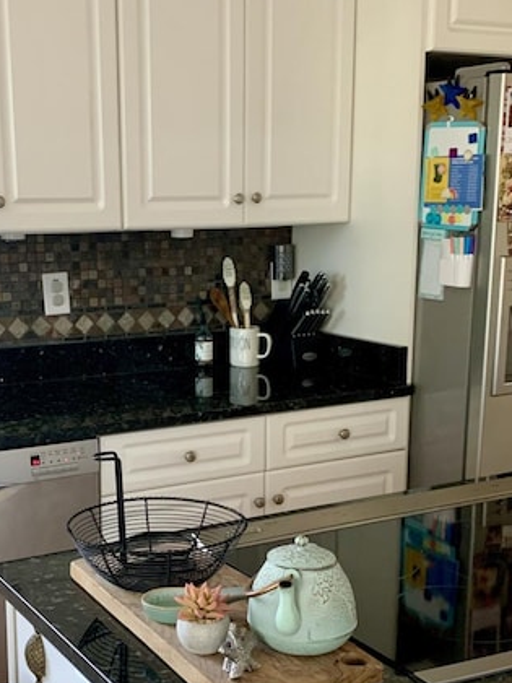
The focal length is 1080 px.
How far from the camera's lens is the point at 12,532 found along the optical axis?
2575 millimetres

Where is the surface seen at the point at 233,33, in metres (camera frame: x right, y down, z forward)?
(-0.07, -0.84, 3.08)

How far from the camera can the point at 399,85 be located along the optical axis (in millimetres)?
3158

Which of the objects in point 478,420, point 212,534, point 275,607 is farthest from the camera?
point 478,420

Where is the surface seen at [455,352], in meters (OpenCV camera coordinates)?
(0.56, 0.03, 3.10)

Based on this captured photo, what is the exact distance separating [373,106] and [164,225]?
0.72 m

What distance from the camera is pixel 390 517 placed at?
1.93 m

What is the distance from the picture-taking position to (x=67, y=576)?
165 cm

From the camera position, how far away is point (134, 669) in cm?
132

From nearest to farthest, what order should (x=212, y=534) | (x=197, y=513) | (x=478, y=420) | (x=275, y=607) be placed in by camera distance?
(x=275, y=607), (x=212, y=534), (x=197, y=513), (x=478, y=420)

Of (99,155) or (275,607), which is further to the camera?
(99,155)

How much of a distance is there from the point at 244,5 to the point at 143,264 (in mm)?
803

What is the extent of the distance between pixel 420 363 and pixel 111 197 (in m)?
1.02

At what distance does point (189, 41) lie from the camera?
3013mm

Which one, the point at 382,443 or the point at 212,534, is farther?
the point at 382,443

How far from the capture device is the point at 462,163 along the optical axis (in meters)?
3.01

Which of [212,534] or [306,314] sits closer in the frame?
[212,534]

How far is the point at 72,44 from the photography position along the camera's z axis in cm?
284

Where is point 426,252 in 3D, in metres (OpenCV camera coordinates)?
(0.48, -0.25, 3.16)

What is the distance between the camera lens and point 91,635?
1426 mm

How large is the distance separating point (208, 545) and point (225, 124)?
1760 millimetres

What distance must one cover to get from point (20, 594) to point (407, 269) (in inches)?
74.3

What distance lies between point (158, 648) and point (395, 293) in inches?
80.3
